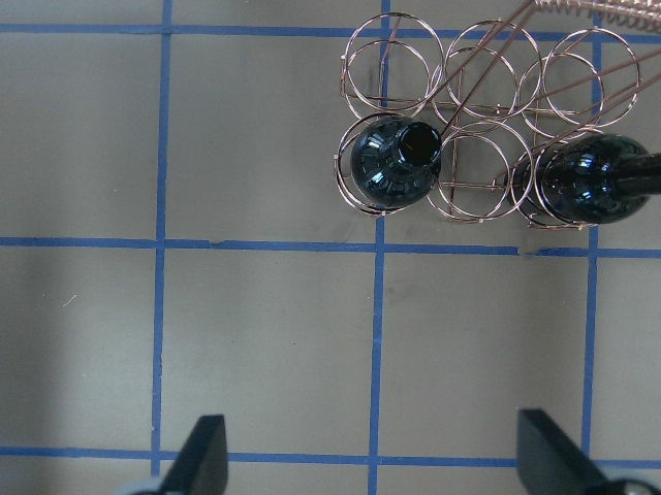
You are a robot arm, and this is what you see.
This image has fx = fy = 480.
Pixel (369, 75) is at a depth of fifty-three centimetres.
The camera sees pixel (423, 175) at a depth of thirty-five centimetres.
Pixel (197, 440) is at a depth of thirteen centimetres.
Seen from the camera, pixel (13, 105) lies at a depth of fifty-three centimetres.
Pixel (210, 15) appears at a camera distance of fifty-three centimetres.
